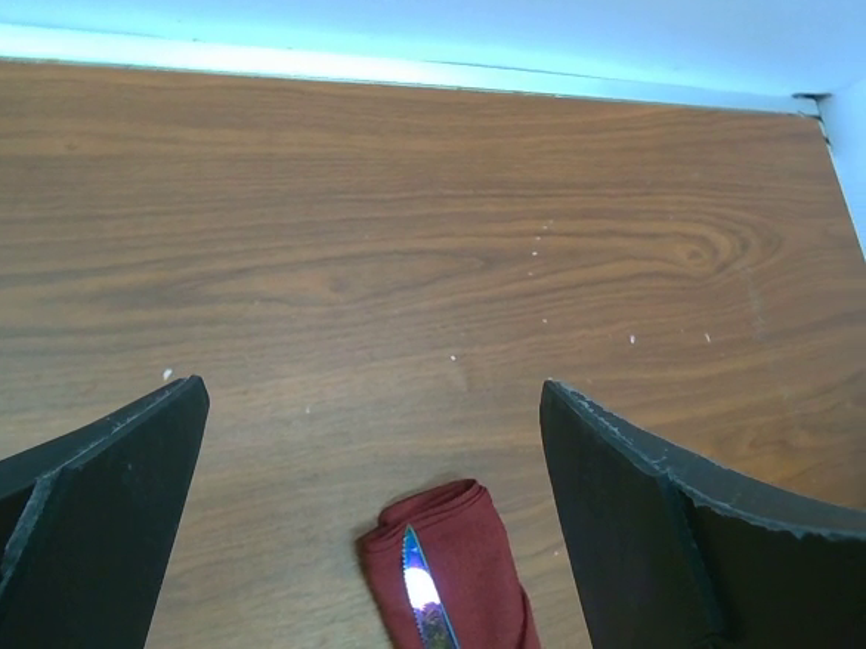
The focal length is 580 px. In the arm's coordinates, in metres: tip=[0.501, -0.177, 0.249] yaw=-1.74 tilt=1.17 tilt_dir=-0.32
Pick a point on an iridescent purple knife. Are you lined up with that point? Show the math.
Iridescent purple knife: pixel (433, 626)
Spot straight below the gripper: (260, 443)
Gap right in the picture ≈ 0.108 m
Gap up in the picture ≈ -0.107 m
Picture right, in the arm's axes = (cos(yaw), sin(yaw)) = (cos(-1.74), sin(-1.74)) = (-0.168, -0.986)
Picture up, in the arm's axes = (-sin(yaw), cos(yaw)) = (0.986, -0.168)
Move = gap right × picture right + gap up × picture up = 0.108 × (-0.168, -0.986) + (-0.107) × (0.986, -0.168) = (-0.124, -0.089) m
New position = tip + move = (0.501, -0.177) + (-0.124, -0.089) = (0.377, -0.266) m
Length of the move = √((-0.124)² + (-0.089)²) = 0.153 m
Lined up (within 0.02 m)? 0.153 ≥ 0.02, so no
